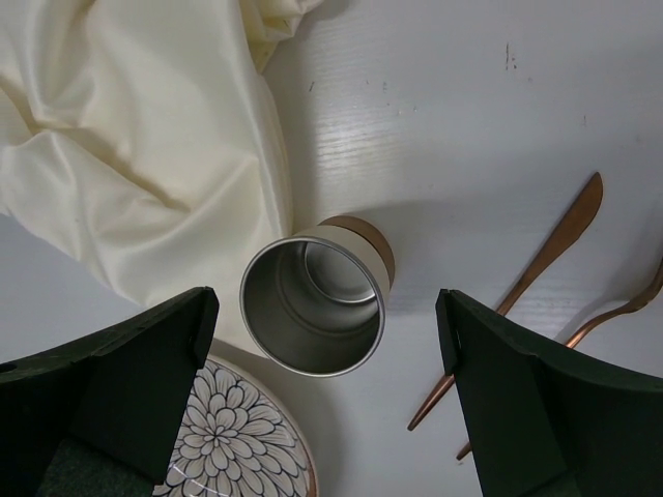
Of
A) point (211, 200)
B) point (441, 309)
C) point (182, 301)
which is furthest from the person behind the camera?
point (211, 200)

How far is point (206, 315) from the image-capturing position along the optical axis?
0.147 metres

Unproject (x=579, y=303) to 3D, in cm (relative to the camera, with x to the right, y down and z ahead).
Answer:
(14.7, 3.6, 24.7)

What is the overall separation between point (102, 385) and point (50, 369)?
0.012m

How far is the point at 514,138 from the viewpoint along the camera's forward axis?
0.233 metres

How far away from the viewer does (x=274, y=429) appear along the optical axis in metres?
0.330

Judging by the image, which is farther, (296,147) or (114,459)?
(296,147)

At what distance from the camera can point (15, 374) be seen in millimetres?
72

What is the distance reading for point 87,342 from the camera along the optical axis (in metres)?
0.094

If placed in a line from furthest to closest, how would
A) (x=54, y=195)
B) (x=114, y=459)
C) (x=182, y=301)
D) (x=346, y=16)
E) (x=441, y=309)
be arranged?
1. (x=54, y=195)
2. (x=346, y=16)
3. (x=441, y=309)
4. (x=182, y=301)
5. (x=114, y=459)

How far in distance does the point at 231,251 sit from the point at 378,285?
143 mm

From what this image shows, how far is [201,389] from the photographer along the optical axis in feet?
1.129

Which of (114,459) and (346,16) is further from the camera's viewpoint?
(346,16)

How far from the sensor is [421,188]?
0.254 metres

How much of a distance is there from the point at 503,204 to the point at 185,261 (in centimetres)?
22.9

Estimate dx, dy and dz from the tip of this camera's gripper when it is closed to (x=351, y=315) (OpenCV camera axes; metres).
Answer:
(0.013, 0.028, 0.123)

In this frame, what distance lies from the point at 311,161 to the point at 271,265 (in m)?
0.078

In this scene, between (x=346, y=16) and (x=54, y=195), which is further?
(x=54, y=195)

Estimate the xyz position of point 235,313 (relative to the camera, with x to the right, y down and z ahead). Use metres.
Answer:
(-0.080, 0.051, 0.308)

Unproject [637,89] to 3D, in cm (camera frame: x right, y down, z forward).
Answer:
(15.6, -8.2, 21.1)

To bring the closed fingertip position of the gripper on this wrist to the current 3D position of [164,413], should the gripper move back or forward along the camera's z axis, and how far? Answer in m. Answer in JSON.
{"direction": "back", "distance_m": 0.036}

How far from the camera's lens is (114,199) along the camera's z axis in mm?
298

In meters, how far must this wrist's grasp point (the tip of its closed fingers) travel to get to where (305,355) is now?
0.092

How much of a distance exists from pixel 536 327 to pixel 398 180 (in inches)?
5.08

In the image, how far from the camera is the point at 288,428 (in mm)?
317

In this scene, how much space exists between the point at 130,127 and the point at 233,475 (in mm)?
301

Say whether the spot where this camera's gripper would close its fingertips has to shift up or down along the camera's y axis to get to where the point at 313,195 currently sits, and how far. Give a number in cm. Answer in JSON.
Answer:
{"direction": "up", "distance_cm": 5.3}
